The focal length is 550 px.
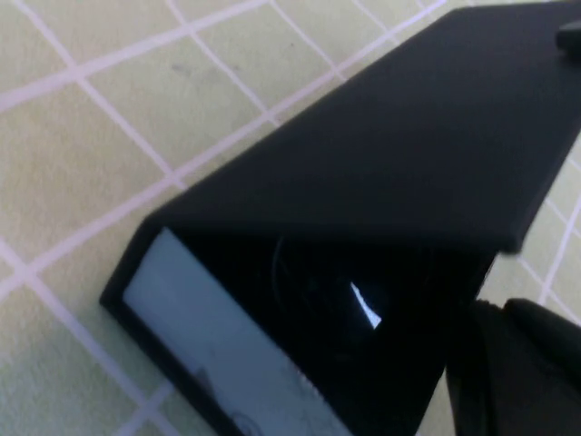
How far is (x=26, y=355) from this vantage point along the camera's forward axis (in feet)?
0.377

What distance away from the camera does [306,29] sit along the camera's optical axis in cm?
22.2

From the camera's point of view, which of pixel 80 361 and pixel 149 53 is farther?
pixel 149 53

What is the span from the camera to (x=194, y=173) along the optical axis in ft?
0.523

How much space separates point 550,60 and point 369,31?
5.56 inches

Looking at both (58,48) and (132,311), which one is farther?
(58,48)

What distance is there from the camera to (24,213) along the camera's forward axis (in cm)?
12.9

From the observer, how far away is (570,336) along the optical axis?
94 mm

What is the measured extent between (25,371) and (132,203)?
49 mm

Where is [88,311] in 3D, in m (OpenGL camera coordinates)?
(-0.045, -0.019, -0.125)

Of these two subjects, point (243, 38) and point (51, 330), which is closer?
point (51, 330)

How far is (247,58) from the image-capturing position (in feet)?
0.641

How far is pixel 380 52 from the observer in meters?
0.241

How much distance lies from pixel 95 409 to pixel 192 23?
13.2 centimetres

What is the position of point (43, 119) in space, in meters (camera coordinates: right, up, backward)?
(-0.063, 0.028, -0.144)

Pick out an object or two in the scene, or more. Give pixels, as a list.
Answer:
- black plastic-framed glasses (344, 301)

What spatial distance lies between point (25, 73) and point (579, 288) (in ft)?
0.729

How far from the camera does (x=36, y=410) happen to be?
0.111m
